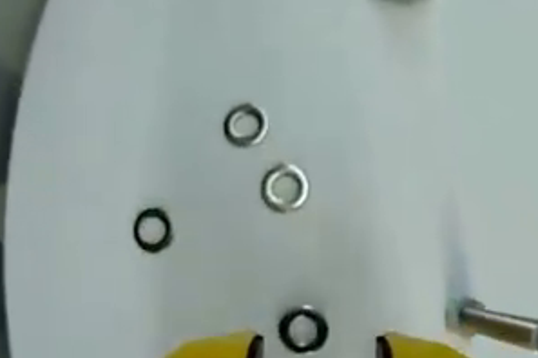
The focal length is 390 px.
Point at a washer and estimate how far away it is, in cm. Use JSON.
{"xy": [285, 170], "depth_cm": 15.5}
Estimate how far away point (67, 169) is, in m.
0.16
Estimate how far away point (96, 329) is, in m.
0.14
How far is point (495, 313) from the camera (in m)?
0.11
